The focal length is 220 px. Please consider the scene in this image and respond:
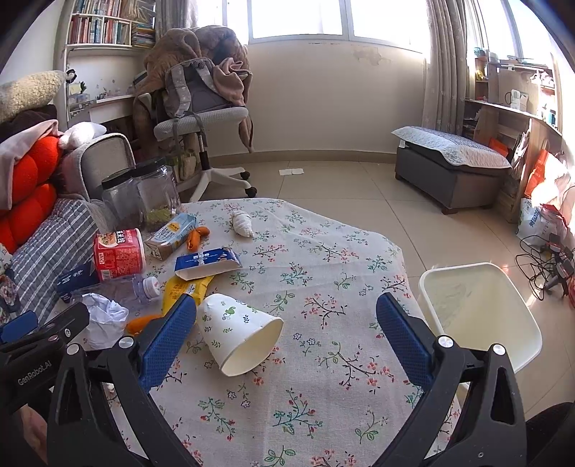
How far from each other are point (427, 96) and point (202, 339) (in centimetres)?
186.5

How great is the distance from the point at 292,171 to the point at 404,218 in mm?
888

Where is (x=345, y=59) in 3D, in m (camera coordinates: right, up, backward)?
(0.453, 1.357, -1.280)

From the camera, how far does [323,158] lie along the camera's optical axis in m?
1.759

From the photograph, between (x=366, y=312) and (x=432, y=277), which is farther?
(x=432, y=277)

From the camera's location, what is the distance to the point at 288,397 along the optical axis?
0.581ft

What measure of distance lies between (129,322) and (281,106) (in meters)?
1.765

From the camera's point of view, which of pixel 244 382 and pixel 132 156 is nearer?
pixel 244 382

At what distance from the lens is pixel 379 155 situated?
1683 millimetres

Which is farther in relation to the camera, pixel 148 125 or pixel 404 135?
pixel 404 135

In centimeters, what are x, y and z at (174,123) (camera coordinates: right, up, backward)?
(-49.7, 49.3, -79.8)

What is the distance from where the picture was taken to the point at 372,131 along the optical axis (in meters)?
1.594

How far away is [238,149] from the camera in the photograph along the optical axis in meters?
1.797

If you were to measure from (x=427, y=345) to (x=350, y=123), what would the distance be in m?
1.846

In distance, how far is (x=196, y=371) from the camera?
202mm

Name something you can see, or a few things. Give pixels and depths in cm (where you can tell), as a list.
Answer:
- white trash bin [481,312]
- paper cup [239,332]: 19.3 cm

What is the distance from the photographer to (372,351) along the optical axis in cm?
20.7

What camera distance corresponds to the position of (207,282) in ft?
0.988
